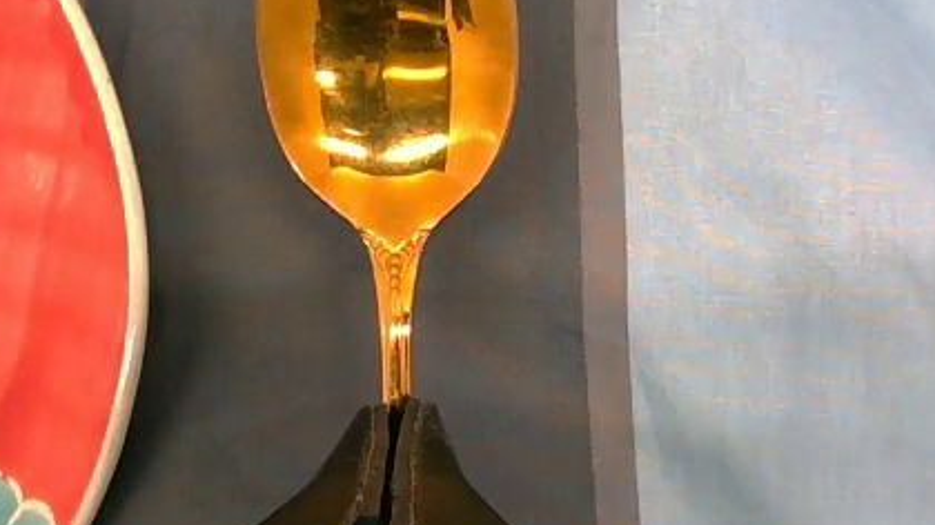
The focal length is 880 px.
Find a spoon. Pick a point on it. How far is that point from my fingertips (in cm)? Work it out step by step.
Where the fingertips would meet: pixel (401, 427), depth ≈ 14.9 cm
Spoon: pixel (386, 16), depth ≈ 14.0 cm
Forward = object depth - fingertip depth = 14.0 - 14.9 = -0.9 cm
Right of the fingertips ≈ -0.2 cm
Down from the fingertips ≈ -6.7 cm
Distance = √(forward² + right² + down²) = √((-0.9)² + (-0.2)² + (-6.7)²) = 6.8 cm
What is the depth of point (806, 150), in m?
0.17
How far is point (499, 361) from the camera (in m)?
0.17
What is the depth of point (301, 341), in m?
0.17
